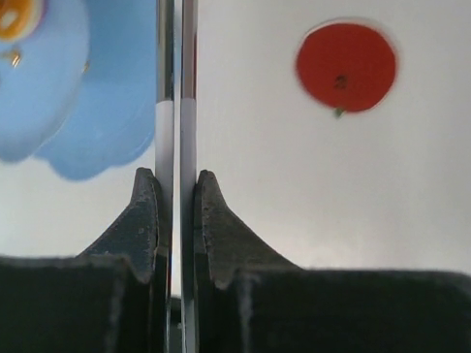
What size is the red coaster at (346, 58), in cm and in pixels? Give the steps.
True span ≈ 8.3 cm
Edges: (307, 37), (386, 93)
Span in the image = √((386 − 307)² + (93 − 37)²) = 97 px
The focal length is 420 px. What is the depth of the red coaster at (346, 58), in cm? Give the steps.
Distance from the camera = focal length × true span ÷ span in the image = 420 × 8.3 ÷ 97 = 35.9 cm
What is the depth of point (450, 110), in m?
0.334
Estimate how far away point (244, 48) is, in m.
0.405
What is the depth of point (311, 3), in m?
0.374
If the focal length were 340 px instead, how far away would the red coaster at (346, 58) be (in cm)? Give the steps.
Distance from the camera = focal length × true span ÷ span in the image = 340 × 8.3 ÷ 97 = 29.1 cm
